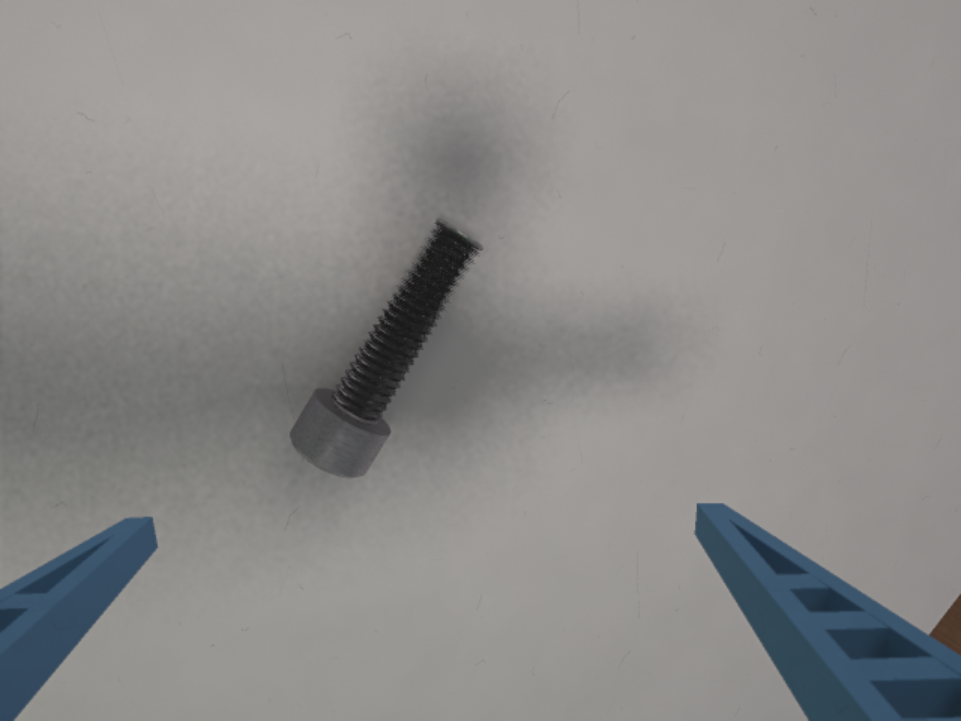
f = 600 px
**Question:** What's the along-axis gap between the gripper tips and the bolt in centimeters?
**Answer:** 9.6 centimeters forward.

**Question:** What two moves in the plane at right angles to the fingers would put the TCP in line with the spot at pixel (27, 248) in centimeters?
**Answer:** I'd say 13.1 centimeters left and 4.3 centimeters up.

**Question:** Determine how far the end effector tips are from the spot at pixel (646, 365). (in centimeters)
**Answer:** It's 17.5 centimeters.

**Question:** how much to nudge the hand left or right for the bolt
(in centimeters)
**Answer:** 3.2 centimeters left, roughly.

**Question:** Give the along-axis distance from the fingertip plane to the spot at pixel (27, 248). (in centimeters)
**Answer:** 9.2 centimeters or so.

